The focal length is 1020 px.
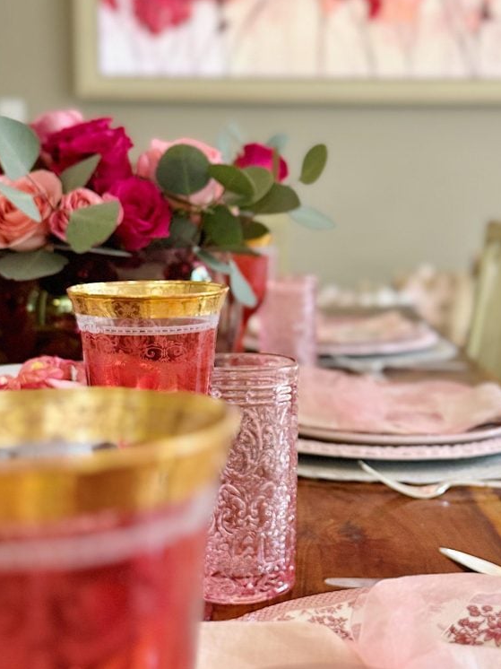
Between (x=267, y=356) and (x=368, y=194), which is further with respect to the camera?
(x=368, y=194)

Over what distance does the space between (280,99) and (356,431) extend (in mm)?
2254

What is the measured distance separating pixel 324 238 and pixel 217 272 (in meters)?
2.12

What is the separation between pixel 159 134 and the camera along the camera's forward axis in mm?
3094

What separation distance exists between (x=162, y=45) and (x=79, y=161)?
2237mm

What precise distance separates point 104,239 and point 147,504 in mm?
634

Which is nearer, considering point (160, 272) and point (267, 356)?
point (267, 356)

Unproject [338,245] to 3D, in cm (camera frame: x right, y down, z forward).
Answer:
(27, -27, 313)

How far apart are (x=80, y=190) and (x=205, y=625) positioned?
49 centimetres

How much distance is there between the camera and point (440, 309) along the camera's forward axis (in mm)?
2930

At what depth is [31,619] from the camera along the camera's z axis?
0.81 ft

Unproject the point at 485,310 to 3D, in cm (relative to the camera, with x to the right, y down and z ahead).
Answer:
(51, -5, 221)

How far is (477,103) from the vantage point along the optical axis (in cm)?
309

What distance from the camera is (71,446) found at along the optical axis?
1.01 feet

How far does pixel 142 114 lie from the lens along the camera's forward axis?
3096 millimetres

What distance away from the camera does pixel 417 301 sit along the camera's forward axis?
9.60 ft

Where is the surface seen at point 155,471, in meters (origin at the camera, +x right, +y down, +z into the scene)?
(-0.02, 0.03, 0.24)

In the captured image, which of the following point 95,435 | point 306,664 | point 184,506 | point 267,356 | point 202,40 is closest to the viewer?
point 184,506

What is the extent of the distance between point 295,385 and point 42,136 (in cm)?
49

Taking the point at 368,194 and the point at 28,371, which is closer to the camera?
the point at 28,371

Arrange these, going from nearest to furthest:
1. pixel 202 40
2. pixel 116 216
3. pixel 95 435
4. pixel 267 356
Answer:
pixel 95 435 → pixel 267 356 → pixel 116 216 → pixel 202 40

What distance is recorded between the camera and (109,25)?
3.03m

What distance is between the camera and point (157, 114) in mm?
3099
